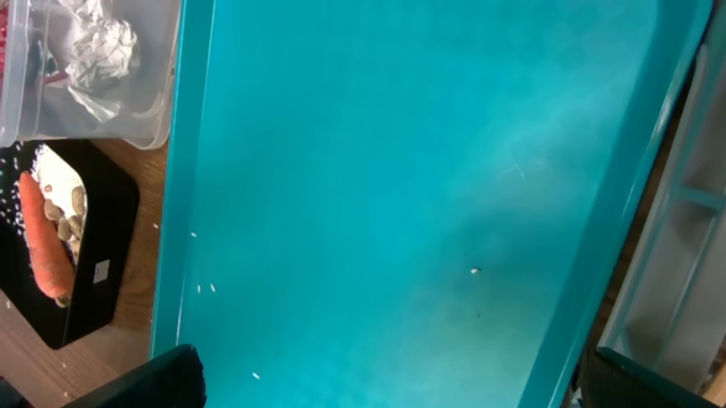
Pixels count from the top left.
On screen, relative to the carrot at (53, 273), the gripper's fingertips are lower.
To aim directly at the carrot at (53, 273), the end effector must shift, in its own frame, down.
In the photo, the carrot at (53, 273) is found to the left of the gripper.
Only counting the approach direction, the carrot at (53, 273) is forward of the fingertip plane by 10.0 inches.
